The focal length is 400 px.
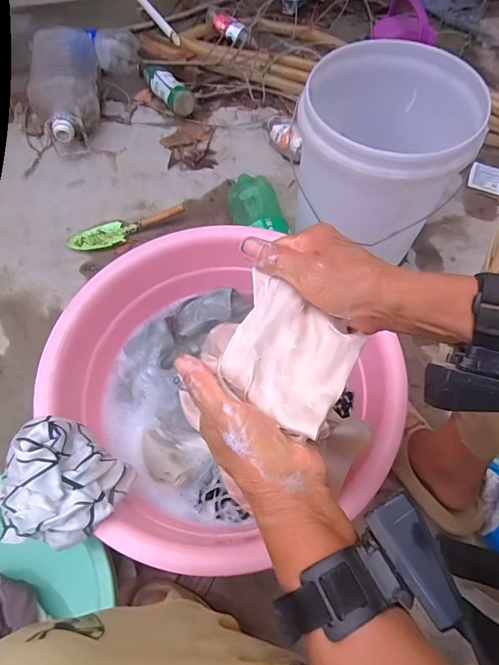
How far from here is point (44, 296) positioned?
807mm

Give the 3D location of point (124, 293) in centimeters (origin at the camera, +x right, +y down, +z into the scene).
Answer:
(-19.7, -6.1, 62.3)

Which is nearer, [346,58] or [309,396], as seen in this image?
[309,396]

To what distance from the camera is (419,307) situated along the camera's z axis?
10.86 inches

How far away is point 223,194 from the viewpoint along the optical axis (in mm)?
943

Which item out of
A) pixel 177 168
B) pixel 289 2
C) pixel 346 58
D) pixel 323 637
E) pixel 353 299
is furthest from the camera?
pixel 289 2

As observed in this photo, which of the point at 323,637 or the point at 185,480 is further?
the point at 185,480

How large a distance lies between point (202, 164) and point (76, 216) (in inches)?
12.83

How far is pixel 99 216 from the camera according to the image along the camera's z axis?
2.986 feet

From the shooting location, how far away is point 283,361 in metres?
0.295

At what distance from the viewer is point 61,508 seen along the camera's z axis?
0.428 metres

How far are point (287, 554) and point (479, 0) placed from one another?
1811mm

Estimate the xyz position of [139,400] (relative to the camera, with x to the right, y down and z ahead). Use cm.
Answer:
(-17.6, 10.9, 63.4)

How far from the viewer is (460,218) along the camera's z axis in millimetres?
915

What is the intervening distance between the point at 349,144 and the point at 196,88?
0.729 metres

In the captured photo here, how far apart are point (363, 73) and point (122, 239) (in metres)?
0.568

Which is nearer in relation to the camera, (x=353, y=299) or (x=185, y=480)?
(x=353, y=299)

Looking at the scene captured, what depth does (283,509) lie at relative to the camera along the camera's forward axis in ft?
0.817

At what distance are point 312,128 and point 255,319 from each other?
42.7cm

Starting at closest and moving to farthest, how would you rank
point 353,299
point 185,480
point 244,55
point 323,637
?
point 323,637 < point 353,299 < point 185,480 < point 244,55

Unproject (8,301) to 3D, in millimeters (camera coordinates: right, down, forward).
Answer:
(-487, -63, 803)

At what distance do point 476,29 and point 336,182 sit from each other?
1.130 m

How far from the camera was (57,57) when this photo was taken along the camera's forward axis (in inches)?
37.28
